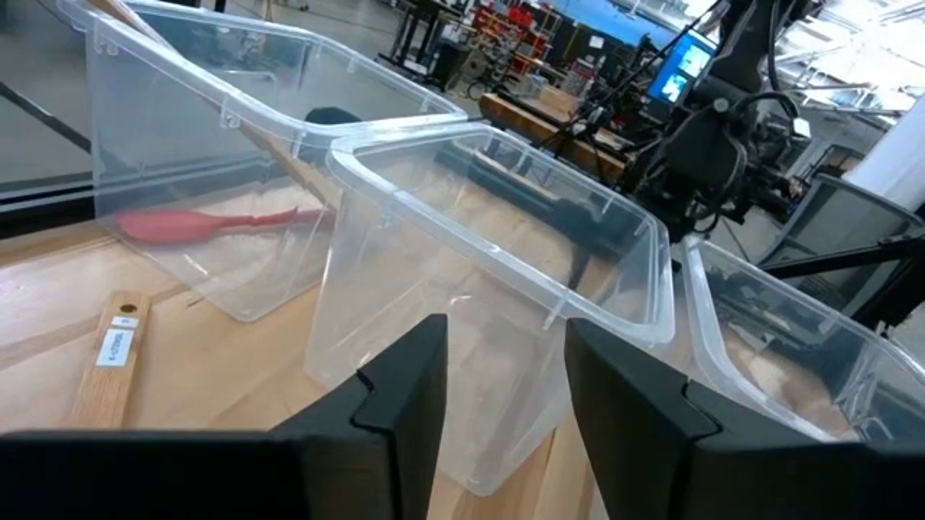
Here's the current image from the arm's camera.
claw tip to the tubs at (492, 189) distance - 0.353 m.
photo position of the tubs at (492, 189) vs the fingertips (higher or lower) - Higher.
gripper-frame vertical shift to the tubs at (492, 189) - 0.032 m down.
